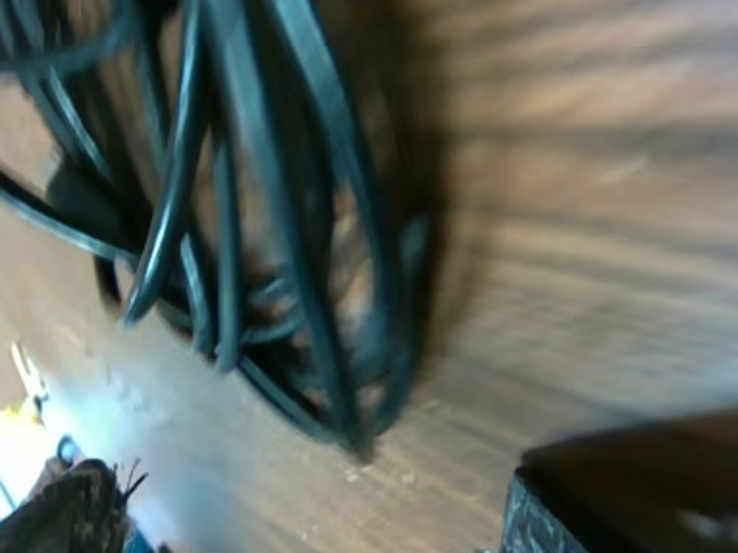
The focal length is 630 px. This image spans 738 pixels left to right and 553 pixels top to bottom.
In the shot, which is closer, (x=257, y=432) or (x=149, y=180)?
(x=149, y=180)

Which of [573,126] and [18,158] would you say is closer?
[573,126]

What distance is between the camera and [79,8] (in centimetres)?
15.3

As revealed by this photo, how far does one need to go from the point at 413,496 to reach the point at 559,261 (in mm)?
72

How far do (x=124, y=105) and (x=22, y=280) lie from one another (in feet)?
1.299

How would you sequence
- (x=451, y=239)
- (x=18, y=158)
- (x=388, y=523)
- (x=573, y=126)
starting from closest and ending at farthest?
(x=573, y=126) → (x=451, y=239) → (x=388, y=523) → (x=18, y=158)

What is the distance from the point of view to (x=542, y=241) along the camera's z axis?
7.6 cm

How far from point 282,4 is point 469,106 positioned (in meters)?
0.025

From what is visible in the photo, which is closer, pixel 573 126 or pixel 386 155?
pixel 573 126

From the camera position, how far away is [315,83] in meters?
0.069

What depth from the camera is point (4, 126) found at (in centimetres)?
28.5

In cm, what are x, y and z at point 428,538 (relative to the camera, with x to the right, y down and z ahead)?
(1.2, 5.4, 13.1)

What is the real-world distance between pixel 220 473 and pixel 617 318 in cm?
20.3

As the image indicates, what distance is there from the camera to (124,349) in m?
0.287

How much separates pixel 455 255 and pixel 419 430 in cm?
4.1

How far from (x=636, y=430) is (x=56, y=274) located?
0.345 metres

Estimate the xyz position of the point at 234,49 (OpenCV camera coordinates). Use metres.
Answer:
(-0.015, -0.025, 0.068)

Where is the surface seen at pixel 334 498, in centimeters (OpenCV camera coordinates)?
(-0.9, 5.7, 16.1)

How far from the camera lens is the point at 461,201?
8.3 cm

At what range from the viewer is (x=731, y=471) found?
0.070 metres

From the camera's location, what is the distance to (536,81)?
0.067m

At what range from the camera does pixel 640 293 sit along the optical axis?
2.73 inches

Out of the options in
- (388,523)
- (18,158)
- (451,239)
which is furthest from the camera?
(18,158)
